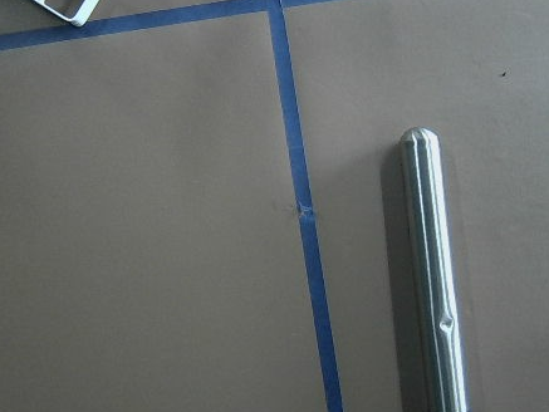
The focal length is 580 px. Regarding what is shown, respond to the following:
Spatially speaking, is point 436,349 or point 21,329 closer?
point 436,349

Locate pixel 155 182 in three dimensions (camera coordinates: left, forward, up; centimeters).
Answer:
(7.5, 37.0, 1.5)

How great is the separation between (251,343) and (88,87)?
19.2 cm

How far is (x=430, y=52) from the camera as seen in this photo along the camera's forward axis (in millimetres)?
362

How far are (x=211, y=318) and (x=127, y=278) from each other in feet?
0.193

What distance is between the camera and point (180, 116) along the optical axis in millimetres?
368

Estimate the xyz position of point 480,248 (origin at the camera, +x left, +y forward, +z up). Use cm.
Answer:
(-13.0, 36.7, -2.7)

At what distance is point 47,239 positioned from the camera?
37.4cm

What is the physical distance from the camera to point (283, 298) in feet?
1.221

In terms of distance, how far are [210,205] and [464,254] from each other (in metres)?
0.163

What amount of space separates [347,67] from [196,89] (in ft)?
0.315

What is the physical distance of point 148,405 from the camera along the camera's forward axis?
0.377 metres

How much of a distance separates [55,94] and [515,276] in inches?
12.28

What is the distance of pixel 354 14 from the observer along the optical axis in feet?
1.187

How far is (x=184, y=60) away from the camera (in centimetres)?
36.6

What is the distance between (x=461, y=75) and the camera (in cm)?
36.2

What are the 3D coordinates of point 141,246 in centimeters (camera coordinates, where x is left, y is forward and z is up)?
(8.4, 37.3, -2.6)

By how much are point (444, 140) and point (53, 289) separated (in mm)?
264

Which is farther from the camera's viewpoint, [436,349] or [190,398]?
[190,398]

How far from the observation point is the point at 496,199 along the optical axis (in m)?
0.365
